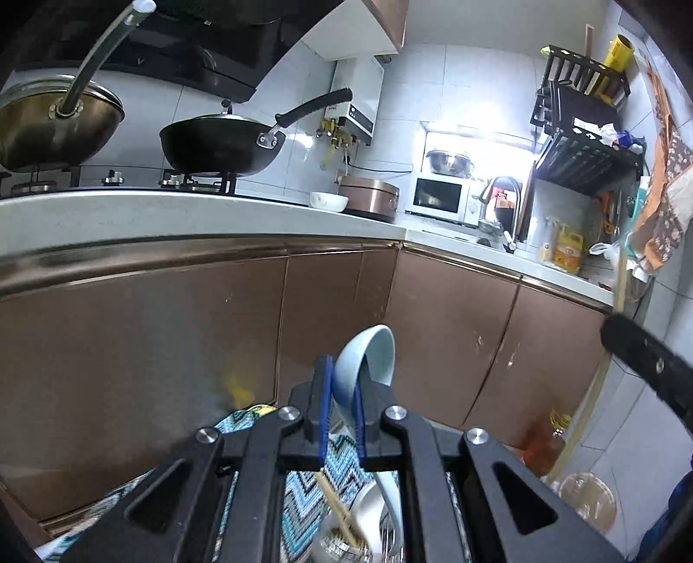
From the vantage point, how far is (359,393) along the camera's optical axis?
9.1 cm

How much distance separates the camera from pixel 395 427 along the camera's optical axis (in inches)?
2.81

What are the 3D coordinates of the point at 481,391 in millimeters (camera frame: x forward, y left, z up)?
(867, -530, -378)

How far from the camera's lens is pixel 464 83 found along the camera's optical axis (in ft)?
3.662

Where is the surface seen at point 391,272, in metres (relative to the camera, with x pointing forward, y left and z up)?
(0.938, -0.175, 0.071)

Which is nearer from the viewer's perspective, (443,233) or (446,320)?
(446,320)

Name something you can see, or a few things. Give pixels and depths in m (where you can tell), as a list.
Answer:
- zigzag cloth [303,490]: 0.285 m
- white spoon [368,507]
- pale blue ceramic spoon [368,360]

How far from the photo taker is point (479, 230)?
4.108ft

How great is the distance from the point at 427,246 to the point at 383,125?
3.322 feet

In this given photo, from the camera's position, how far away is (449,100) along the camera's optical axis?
119.6cm

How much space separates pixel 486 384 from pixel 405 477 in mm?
1001

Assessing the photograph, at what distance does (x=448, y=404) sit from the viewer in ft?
3.095

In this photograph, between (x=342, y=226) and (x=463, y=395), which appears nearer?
(x=342, y=226)

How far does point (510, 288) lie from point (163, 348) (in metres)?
0.939

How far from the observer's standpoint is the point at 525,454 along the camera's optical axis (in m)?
0.716

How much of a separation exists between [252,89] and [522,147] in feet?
4.507

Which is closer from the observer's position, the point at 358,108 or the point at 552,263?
the point at 552,263

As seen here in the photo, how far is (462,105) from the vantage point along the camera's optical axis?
1.167 metres
